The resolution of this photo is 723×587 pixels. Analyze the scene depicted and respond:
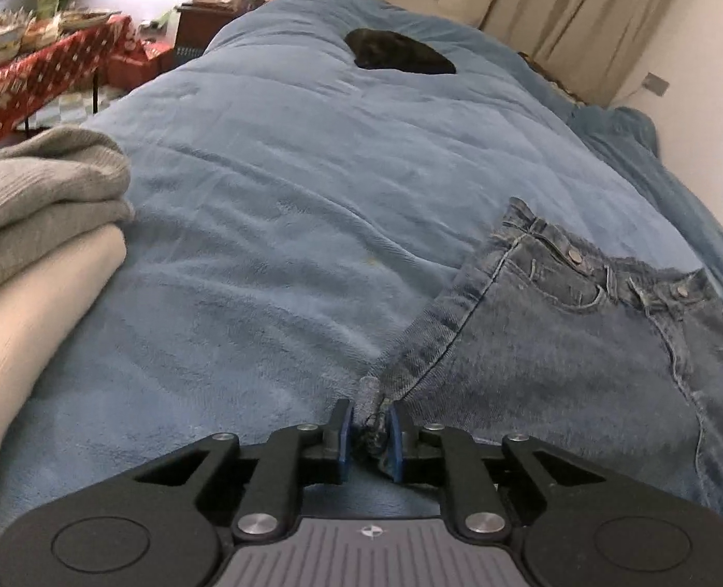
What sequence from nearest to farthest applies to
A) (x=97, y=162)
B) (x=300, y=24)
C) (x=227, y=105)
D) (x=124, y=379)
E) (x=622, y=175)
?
1. (x=124, y=379)
2. (x=97, y=162)
3. (x=227, y=105)
4. (x=300, y=24)
5. (x=622, y=175)

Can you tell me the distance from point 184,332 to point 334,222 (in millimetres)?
145

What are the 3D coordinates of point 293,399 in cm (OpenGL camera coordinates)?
(-2.8, -4.3, -15.2)

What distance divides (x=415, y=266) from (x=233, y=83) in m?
0.36

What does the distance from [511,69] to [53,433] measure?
1.60m

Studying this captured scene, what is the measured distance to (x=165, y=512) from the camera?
2.30 inches

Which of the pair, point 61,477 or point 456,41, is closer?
point 61,477

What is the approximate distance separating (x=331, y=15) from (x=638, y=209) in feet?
3.47

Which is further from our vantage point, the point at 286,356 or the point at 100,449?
the point at 286,356

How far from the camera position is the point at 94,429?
0.10 metres

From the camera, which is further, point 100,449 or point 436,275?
point 436,275

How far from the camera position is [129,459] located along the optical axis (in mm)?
97

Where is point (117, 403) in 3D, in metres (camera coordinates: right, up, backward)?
(-0.088, -0.037, -0.114)

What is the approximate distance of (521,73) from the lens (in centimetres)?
124.1

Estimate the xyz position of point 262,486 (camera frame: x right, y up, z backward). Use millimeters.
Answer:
(-21, -40, -72)

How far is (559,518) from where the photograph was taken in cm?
5.6

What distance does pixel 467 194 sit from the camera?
15.36 inches

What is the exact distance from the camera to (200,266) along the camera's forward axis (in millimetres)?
189

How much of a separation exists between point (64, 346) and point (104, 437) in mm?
52

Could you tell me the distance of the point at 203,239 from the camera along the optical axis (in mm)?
204

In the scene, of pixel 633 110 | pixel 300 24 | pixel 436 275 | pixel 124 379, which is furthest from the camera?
pixel 633 110

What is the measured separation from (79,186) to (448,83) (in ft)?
2.94

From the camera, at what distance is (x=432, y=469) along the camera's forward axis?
0.09 m
